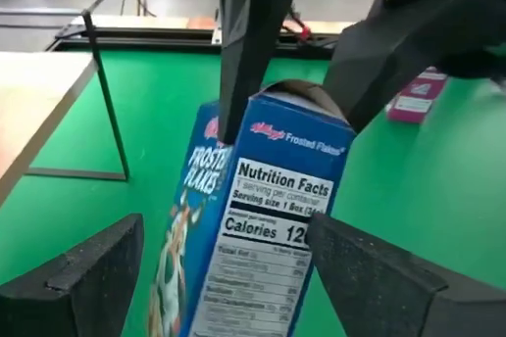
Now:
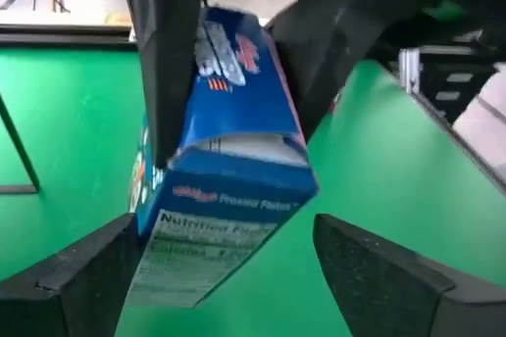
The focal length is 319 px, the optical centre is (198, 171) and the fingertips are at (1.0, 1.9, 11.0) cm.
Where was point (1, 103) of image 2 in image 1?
[110, 100]
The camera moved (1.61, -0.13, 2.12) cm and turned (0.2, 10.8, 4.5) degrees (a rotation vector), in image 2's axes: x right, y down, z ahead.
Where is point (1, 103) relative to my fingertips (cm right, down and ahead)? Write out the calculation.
Same point in image 1: (110, 100)
Lens distortion: small
Corrected for the turn = (110, 100) rotated by (-0.2, -10.8, -4.5) degrees = (35, 106)
Parallax in x = 35 - 1 = 34 px
Pixels from centre = 35 - 198 = -163 px
Depth = (focal length * move right - pixels from centre * move ahead) / parallax = (319 * 1.61 - (-163) * 2.12) / 34 = (513.59 - (-345.56)) / 34 = 859.15 / 34 = 25.3 cm
Right of the camera ~ -15.9 cm
Down from the camera ~ -5.5 cm
From the fingertips = (right, down, depth) - fingertips = (-15.9, -5.5, 25.3) - (1.0, 1.9, 11.0) = (-16.9, -7.4, 14.3) cm
Between the fingers? no
